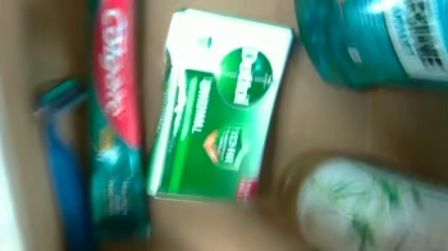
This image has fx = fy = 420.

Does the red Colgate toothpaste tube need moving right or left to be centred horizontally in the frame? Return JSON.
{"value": "right"}

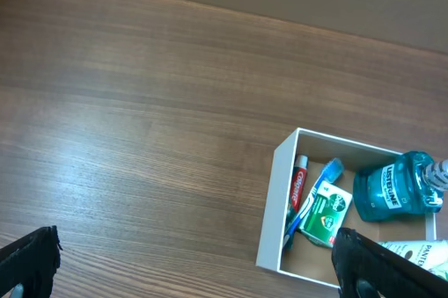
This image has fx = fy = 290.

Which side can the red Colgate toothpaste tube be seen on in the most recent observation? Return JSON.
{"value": "right"}

